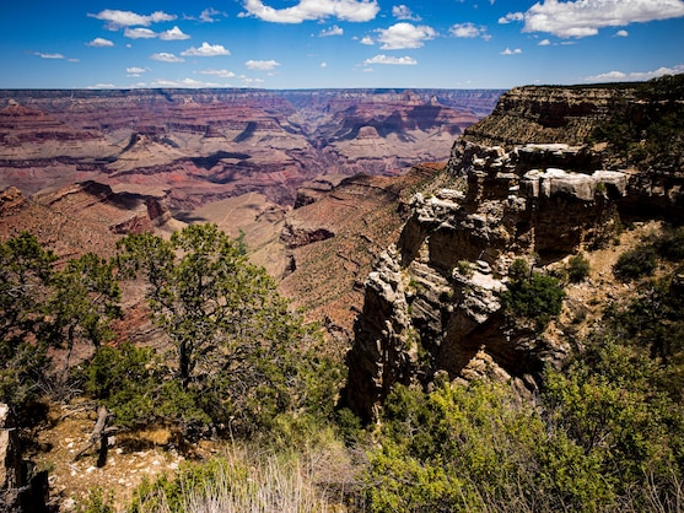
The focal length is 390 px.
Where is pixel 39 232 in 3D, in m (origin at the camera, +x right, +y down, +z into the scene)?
(-48.05, -3.79, 61.42)

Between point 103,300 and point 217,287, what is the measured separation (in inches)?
212

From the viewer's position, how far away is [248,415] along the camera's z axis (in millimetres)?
15712

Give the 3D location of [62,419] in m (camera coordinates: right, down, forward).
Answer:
(-10.91, 6.34, 15.06)

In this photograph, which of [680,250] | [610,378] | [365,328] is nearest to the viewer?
[610,378]

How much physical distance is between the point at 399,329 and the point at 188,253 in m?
10.5

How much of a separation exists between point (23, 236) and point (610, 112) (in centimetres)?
5414

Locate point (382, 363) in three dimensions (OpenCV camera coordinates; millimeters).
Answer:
(2102, 5610, 20515)

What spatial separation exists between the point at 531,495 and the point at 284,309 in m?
10.6

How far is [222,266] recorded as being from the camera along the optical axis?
52.6 ft

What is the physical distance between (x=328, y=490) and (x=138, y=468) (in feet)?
21.4

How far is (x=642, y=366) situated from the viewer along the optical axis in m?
10.8

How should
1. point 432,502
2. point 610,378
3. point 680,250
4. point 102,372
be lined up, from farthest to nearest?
point 680,250
point 102,372
point 610,378
point 432,502

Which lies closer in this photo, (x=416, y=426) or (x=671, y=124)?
(x=416, y=426)

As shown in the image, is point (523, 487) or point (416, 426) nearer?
point (523, 487)

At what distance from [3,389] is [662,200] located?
26533mm

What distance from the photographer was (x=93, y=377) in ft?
44.9

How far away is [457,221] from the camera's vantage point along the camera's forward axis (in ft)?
66.2

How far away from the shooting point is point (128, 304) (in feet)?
160

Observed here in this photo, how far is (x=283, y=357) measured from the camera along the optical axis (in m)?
15.8

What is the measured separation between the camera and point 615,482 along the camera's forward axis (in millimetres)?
8703

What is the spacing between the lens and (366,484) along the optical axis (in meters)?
9.78
